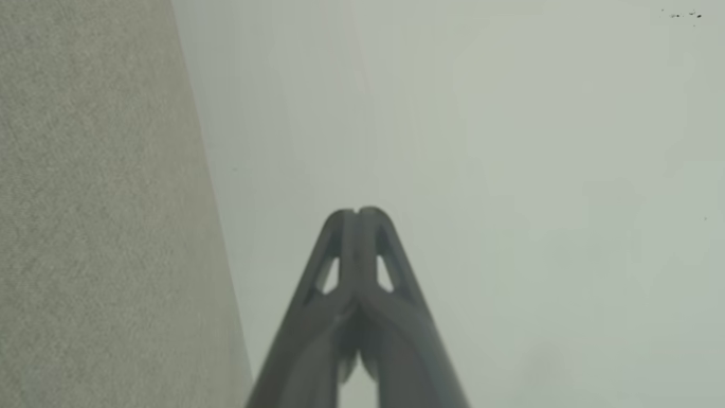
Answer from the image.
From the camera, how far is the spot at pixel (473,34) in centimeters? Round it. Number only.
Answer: 57
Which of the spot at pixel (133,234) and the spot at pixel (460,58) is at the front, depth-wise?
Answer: spot at pixel (133,234)
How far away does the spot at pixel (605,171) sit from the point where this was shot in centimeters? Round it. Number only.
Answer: 67
